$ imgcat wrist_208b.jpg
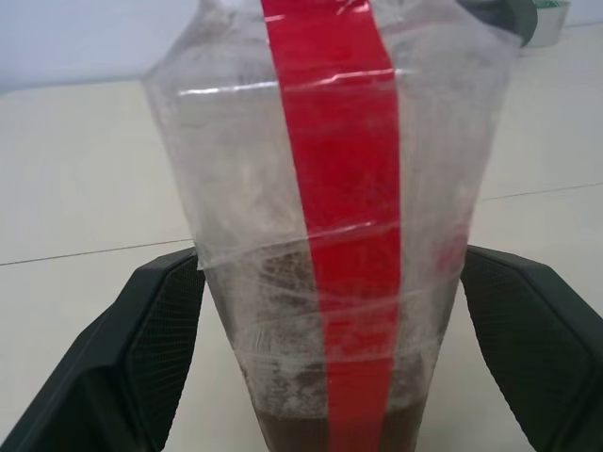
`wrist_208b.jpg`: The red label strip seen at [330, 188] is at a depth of 58 mm.
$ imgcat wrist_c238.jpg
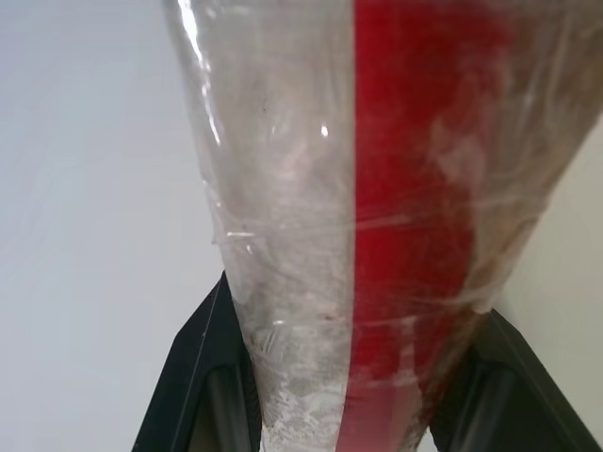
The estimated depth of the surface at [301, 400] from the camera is 68 mm.
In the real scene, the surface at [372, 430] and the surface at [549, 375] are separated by 34 mm, point to point.
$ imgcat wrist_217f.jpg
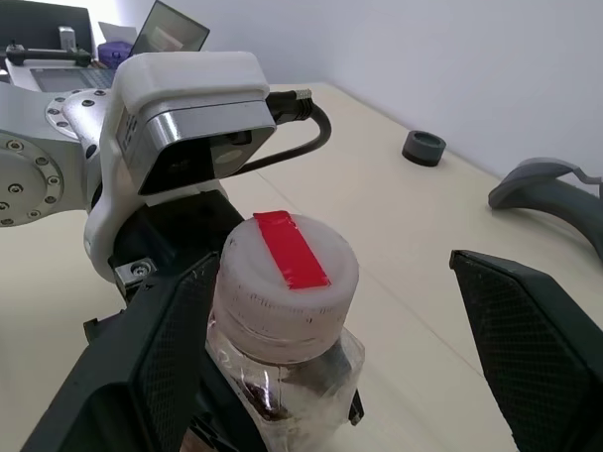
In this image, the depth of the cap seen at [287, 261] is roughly 113 mm.
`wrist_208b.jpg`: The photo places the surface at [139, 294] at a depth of 68 mm.
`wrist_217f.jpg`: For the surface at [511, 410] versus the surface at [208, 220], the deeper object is the surface at [208, 220].
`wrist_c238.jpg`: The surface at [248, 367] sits 63 mm from the camera.
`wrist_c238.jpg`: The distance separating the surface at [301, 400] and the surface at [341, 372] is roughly 12 mm.
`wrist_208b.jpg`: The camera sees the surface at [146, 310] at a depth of 64 mm.
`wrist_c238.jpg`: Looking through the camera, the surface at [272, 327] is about 64 mm away.
